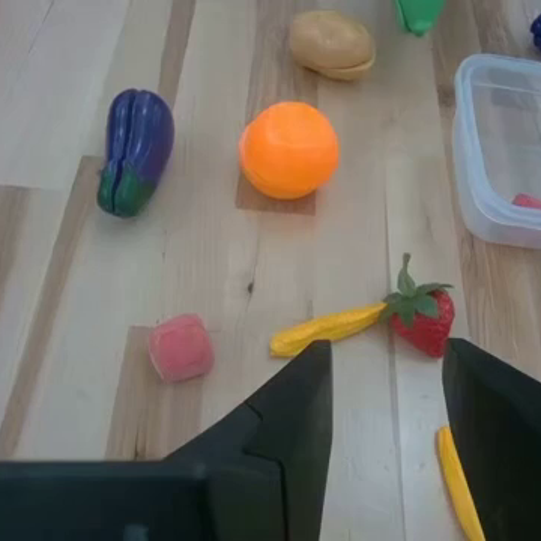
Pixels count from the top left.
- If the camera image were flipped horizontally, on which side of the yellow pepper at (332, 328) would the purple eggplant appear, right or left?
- right
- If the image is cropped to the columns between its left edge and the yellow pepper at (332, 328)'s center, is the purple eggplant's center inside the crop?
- yes
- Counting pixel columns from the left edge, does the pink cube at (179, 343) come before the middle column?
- yes
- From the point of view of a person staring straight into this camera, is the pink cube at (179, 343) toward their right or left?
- right
